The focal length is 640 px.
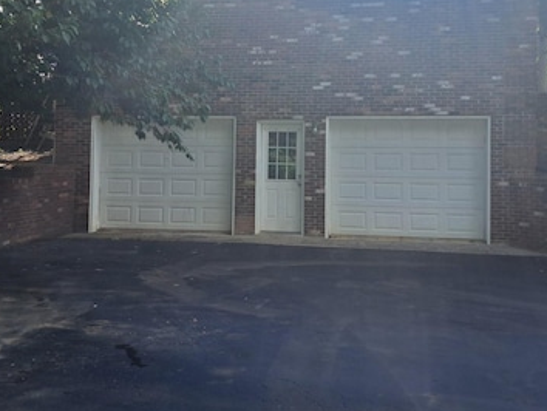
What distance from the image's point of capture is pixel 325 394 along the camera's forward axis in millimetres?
4599

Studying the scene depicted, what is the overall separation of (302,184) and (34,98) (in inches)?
228

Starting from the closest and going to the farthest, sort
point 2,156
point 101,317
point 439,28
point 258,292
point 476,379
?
1. point 476,379
2. point 101,317
3. point 258,292
4. point 439,28
5. point 2,156

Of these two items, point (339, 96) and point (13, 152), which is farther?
point (13, 152)

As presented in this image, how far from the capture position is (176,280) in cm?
823

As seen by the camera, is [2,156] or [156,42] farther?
[2,156]

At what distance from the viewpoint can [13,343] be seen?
18.2 ft

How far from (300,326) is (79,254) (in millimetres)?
4931

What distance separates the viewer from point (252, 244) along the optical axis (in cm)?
1104

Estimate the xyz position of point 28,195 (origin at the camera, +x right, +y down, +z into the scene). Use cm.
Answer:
(-424, -18, 1096)

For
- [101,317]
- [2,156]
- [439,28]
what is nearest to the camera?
[101,317]

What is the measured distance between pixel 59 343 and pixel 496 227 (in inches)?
320

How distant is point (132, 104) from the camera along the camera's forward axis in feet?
26.2

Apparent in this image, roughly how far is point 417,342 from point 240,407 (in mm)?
2120

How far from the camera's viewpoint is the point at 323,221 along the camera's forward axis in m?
11.8

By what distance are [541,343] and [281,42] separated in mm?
7633

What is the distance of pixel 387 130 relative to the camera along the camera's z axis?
38.4 ft

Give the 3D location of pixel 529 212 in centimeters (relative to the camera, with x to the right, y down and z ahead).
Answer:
(433, 10, 1103)

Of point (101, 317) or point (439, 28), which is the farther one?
point (439, 28)

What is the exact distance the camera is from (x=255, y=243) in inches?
440

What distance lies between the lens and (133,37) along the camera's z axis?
7.22 meters

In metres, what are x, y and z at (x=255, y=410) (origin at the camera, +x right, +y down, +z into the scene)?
(-0.12, 1.33, 4.31)

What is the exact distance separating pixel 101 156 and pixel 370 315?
7.69 m
